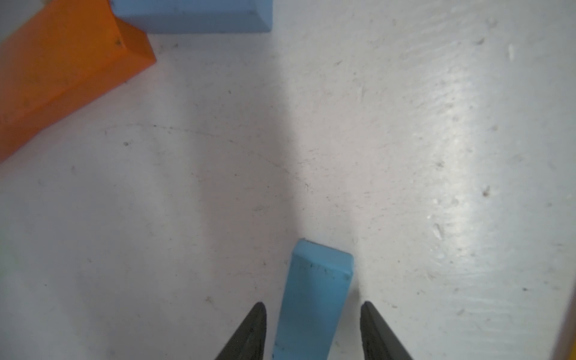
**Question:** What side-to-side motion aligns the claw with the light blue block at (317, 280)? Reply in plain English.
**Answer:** To be in line with the light blue block at (317, 280), the fingertips should slide 0.006 meters to the right.

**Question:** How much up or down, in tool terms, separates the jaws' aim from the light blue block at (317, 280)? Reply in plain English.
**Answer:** Seen from the wrist camera, the light blue block at (317, 280) sits off the gripper axis vertically, at 0.016 meters up.

